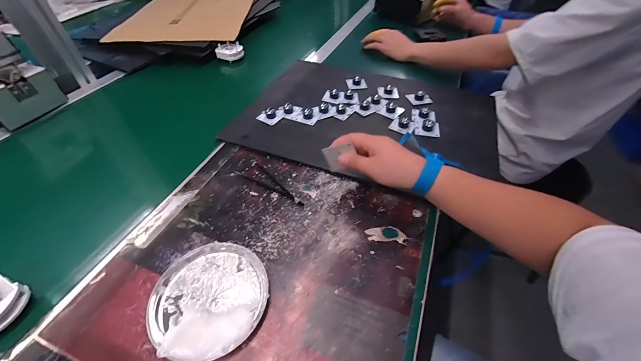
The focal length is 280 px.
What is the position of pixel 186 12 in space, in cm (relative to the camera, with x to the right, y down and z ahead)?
(-42.0, -52.8, 86.6)

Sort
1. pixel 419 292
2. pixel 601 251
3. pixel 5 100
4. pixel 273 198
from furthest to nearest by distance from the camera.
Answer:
pixel 5 100 → pixel 273 198 → pixel 419 292 → pixel 601 251

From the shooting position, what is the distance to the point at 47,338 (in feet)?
0.96

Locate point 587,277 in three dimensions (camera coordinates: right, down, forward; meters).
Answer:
(0.226, 0.082, 0.233)

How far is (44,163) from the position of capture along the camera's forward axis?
605mm

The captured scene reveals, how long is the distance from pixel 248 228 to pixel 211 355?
15.5cm

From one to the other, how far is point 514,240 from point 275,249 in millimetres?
290

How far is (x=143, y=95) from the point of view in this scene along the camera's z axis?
773 millimetres

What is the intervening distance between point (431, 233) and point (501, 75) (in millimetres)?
850

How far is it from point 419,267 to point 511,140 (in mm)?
620

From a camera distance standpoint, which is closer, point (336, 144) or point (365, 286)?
point (365, 286)

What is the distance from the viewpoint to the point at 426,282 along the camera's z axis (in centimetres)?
33.5

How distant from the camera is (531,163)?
75.5 cm

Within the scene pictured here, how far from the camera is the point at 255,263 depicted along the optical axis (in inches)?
13.59

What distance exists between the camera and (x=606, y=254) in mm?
234

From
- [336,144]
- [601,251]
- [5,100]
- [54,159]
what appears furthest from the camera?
[54,159]

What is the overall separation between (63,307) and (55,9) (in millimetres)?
1289

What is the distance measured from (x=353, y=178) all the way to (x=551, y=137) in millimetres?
583

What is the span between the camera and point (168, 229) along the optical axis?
38.6cm

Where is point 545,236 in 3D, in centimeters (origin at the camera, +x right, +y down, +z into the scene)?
(24.7, 6.2, 30.3)

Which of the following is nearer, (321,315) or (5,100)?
(321,315)

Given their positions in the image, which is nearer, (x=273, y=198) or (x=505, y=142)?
(x=273, y=198)

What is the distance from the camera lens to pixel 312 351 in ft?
0.94
